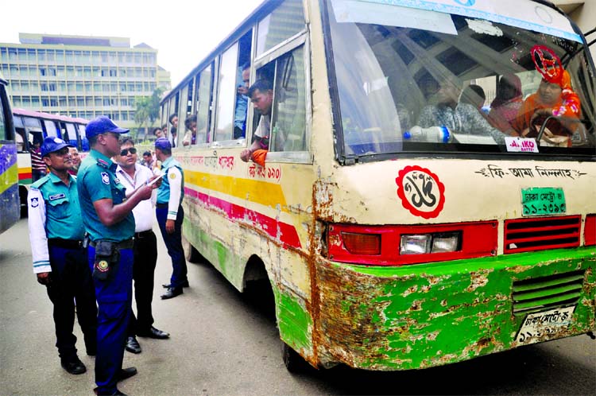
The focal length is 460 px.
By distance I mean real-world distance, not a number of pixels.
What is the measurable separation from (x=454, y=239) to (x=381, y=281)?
52 cm

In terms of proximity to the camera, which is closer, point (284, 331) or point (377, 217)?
point (377, 217)

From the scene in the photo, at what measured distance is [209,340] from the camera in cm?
423

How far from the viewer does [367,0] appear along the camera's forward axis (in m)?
2.85

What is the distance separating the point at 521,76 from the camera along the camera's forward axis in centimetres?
335

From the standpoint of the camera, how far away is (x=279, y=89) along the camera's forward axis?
3453 millimetres

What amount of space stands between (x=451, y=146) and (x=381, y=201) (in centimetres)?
67

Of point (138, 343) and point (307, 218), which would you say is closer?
point (307, 218)

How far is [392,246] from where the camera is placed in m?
2.45

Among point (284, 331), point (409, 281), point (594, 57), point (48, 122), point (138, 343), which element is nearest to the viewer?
point (409, 281)

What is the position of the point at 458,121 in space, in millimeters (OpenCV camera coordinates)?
(1022, -489, 2943)

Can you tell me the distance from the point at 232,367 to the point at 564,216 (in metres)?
2.61

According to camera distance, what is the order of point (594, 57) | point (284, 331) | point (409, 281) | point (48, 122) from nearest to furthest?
point (409, 281) < point (284, 331) < point (594, 57) < point (48, 122)

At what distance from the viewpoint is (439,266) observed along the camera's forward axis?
2.50 meters

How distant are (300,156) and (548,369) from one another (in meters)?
2.46

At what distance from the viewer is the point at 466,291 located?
2.51 m

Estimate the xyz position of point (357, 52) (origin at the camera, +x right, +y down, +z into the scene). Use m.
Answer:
(0.36, -0.88, 2.81)

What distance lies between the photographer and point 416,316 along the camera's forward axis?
244 cm

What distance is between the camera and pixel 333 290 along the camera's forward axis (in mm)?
2551

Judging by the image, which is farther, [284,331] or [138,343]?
[138,343]

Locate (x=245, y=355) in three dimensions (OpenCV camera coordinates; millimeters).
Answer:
(-446, 1324, 3893)

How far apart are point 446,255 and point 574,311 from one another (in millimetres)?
1034

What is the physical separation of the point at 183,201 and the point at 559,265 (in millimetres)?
5731
